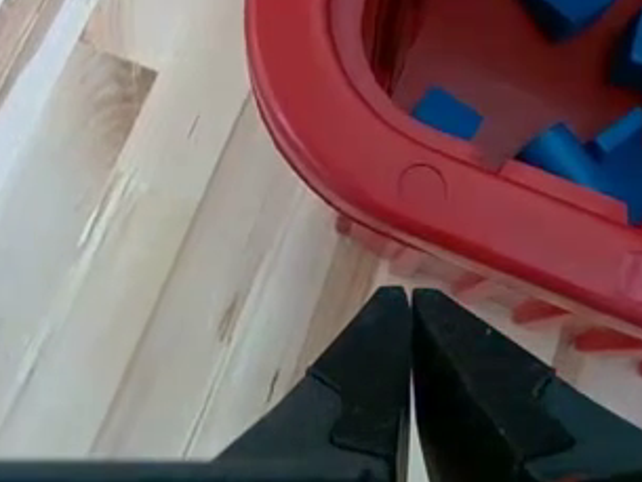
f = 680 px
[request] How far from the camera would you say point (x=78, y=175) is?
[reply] 34.0cm.
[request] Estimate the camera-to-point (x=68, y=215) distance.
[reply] 33.6cm.
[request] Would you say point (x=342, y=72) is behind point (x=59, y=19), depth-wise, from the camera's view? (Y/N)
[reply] N.
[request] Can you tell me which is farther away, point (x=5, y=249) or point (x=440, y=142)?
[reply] Point (x=5, y=249).
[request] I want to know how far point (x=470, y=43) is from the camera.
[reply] 34.1cm.
